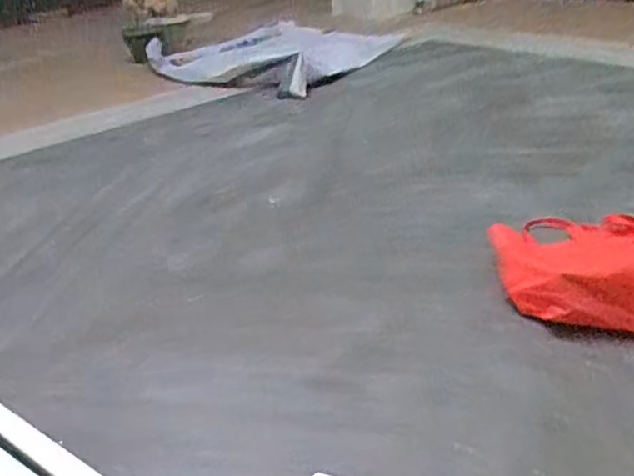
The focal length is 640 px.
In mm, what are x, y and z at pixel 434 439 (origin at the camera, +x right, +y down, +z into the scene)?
(166, 286, 918)

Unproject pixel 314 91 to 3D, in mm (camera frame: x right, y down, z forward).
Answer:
(-11, -530, 2331)

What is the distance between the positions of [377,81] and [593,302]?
1497 millimetres

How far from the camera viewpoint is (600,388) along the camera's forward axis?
0.96m

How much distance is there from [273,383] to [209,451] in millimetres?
146

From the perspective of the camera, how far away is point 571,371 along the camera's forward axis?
99.6 cm

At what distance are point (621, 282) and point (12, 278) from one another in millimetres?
1178

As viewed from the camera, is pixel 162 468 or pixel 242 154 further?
pixel 242 154

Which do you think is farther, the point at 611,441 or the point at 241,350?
the point at 241,350

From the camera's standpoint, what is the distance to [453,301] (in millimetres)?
1184

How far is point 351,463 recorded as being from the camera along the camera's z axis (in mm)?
871

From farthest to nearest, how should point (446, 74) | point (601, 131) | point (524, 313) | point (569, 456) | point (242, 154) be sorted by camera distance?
point (446, 74) → point (242, 154) → point (601, 131) → point (524, 313) → point (569, 456)

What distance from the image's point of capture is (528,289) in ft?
3.65

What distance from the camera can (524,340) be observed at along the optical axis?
107.7 centimetres

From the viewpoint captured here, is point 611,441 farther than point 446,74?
No

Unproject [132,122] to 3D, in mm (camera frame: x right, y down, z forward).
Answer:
(-624, -389, 2147)

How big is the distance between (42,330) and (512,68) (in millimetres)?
1892

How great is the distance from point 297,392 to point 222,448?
0.465 feet

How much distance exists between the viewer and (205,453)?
89.7cm

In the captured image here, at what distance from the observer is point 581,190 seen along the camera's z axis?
1581mm

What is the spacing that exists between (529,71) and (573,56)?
0.592ft

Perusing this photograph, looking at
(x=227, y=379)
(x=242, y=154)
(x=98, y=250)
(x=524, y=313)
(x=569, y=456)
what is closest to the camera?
(x=569, y=456)

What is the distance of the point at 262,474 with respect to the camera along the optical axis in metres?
0.86
